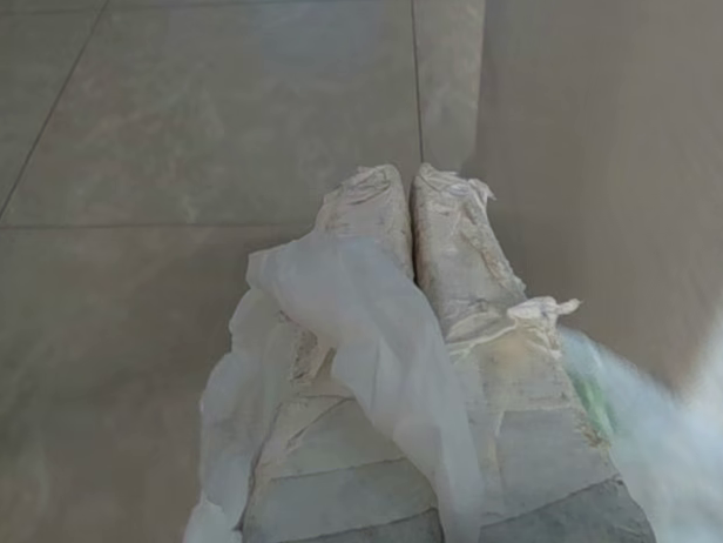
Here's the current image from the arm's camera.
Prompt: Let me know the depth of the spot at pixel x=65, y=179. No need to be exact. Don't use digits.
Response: one hundred thirteen centimetres

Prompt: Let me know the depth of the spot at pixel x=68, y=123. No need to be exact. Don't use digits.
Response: one hundred twenty-three centimetres

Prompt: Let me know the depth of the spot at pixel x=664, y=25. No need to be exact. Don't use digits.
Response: twenty-seven centimetres

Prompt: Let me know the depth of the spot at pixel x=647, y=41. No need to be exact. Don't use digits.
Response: twenty-nine centimetres

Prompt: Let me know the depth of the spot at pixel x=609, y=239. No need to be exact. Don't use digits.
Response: thirty-six centimetres

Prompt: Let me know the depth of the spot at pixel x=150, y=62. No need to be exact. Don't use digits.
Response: one hundred thirty-four centimetres

